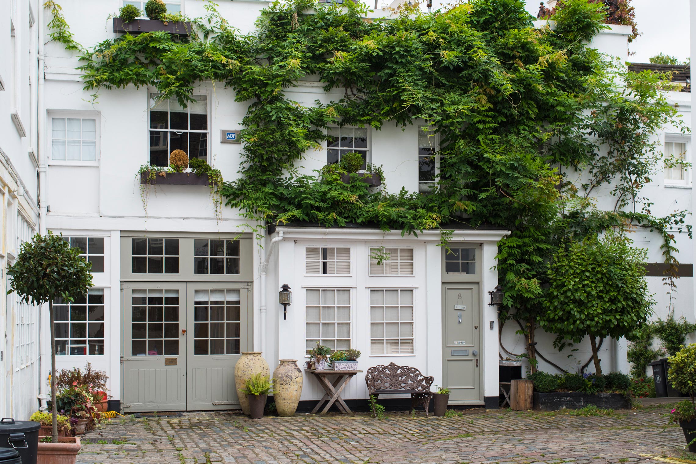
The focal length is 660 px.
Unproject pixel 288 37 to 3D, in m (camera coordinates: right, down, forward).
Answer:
(-1.05, -3.43, 11.66)

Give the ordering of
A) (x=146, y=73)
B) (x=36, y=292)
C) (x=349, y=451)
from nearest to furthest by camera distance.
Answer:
(x=36, y=292) → (x=349, y=451) → (x=146, y=73)

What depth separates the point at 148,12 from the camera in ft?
37.1

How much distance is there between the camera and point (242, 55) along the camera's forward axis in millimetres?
11523

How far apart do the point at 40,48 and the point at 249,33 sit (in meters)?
3.42

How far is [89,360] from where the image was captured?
10.7 metres

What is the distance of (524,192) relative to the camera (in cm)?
1165

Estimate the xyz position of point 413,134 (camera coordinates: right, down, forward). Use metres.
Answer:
(1.22, -1.82, 12.34)

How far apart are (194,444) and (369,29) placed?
25.4ft

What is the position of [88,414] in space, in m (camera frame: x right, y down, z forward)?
(-3.56, 2.50, 9.10)

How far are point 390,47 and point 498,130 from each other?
2586 mm

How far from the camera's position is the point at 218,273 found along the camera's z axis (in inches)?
451

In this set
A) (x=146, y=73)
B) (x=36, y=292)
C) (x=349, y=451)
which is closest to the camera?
(x=36, y=292)

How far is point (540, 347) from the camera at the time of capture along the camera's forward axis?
12484 millimetres

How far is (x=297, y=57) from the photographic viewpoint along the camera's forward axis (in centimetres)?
1149

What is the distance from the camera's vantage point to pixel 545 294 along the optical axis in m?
11.8

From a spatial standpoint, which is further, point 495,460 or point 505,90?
point 505,90

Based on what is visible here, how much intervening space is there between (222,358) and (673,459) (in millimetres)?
6935

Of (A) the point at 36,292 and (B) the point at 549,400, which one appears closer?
(A) the point at 36,292

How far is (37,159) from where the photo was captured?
9.95 metres

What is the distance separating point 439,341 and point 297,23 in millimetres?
6175

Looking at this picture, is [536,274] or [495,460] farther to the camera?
[536,274]

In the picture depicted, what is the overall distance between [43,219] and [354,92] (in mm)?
5751
